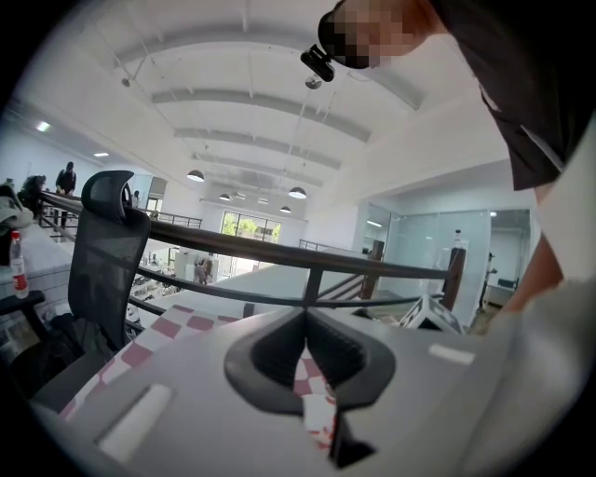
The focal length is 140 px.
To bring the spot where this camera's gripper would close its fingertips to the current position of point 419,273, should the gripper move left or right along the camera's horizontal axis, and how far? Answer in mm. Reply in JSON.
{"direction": "right", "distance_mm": 715}

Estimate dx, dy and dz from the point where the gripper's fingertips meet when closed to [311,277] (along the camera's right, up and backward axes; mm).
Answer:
(37, -107, -453)

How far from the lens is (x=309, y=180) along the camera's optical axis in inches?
193.28

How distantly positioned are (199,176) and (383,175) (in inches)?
167.34

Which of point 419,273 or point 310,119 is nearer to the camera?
point 419,273

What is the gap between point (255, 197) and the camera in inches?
207.48

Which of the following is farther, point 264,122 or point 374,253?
point 264,122

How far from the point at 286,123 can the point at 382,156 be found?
2236mm

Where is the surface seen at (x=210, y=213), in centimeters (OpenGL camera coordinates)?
(-349.1, 95.5, -490.4)

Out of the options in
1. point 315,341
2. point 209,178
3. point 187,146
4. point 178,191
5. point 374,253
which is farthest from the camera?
point 209,178

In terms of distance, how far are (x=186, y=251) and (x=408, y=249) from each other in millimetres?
7973

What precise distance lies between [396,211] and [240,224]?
17.218 feet

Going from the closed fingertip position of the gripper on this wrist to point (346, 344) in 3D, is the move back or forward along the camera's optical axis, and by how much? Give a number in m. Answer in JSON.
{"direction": "back", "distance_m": 0.049}

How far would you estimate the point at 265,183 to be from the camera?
525.3 centimetres

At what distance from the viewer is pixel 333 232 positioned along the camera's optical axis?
13.750 feet

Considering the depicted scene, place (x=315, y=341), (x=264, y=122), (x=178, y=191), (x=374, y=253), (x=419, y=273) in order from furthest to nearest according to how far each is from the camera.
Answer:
(x=178, y=191) → (x=264, y=122) → (x=374, y=253) → (x=419, y=273) → (x=315, y=341)

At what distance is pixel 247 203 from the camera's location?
521.2 centimetres

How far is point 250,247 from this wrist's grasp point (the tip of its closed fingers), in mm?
422

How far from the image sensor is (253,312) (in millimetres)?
1780

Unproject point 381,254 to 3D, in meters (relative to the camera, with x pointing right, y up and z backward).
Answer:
(1.430, -0.294, -2.281)

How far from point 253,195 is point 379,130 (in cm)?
462.1

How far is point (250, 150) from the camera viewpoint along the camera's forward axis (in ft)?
12.16

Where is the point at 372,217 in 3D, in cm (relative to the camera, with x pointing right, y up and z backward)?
(203.2, 59.0, -372.2)

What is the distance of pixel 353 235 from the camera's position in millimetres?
3329

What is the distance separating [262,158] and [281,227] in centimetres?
259.5

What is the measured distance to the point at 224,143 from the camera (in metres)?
3.33

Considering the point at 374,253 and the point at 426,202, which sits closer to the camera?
the point at 374,253
